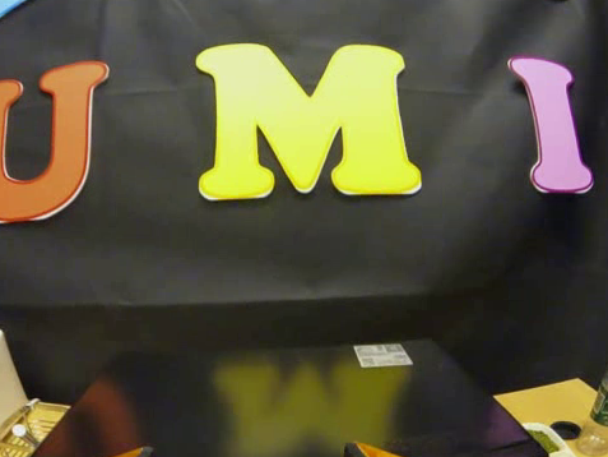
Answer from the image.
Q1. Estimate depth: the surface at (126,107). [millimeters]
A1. Approx. 532 mm.

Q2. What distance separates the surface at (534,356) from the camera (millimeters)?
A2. Approx. 625 mm.

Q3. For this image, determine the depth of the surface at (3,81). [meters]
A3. Approx. 0.500 m.

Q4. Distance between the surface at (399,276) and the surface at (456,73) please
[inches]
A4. Approx. 15.3 in.

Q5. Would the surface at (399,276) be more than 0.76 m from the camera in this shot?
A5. No.

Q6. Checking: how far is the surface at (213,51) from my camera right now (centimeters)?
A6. Approx. 54.1 cm.

